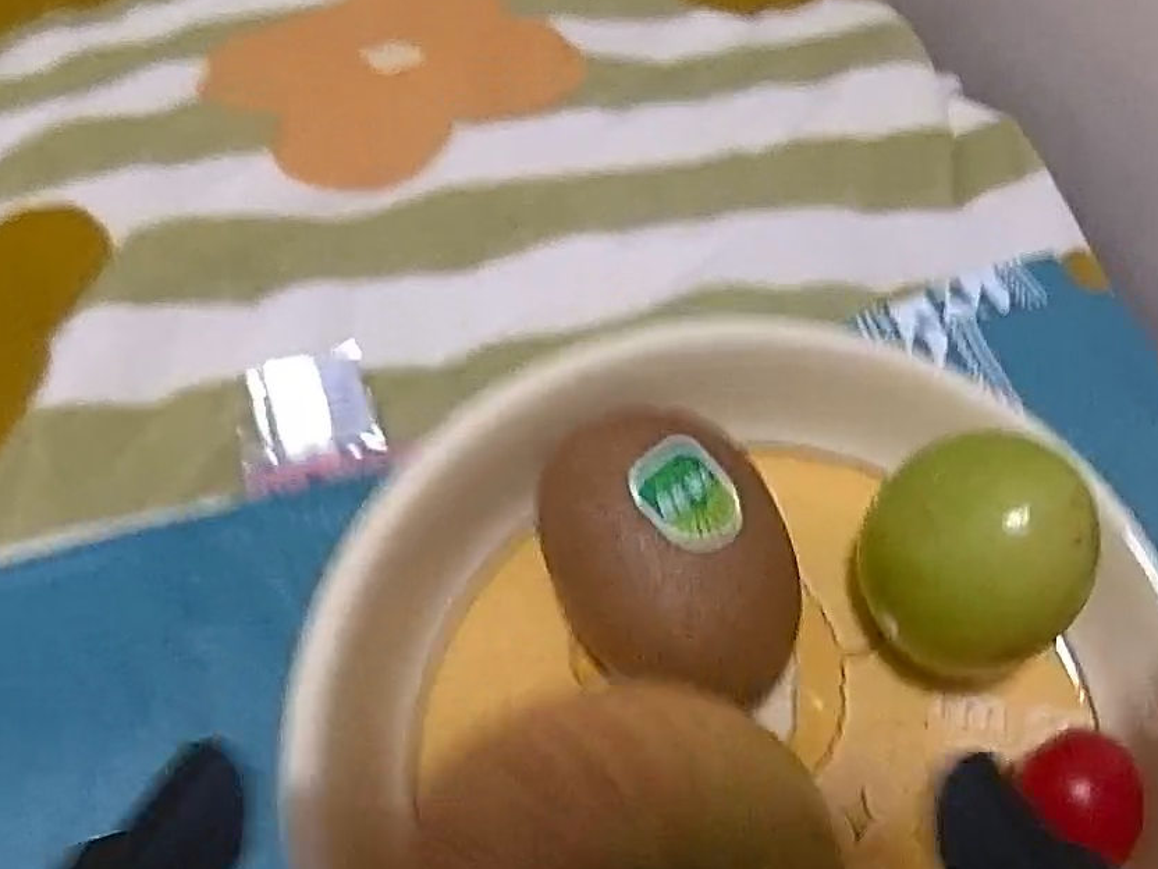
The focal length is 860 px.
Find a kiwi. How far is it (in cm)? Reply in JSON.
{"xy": [668, 550], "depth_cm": 15.4}
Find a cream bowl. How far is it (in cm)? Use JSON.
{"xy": [376, 663], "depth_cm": 15.9}
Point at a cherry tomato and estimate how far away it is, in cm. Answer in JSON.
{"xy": [1082, 795], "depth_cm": 15.0}
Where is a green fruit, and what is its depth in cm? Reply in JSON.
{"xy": [974, 550], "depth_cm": 15.4}
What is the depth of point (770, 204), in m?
0.529
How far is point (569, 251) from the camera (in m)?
0.505
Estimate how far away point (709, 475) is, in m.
0.162
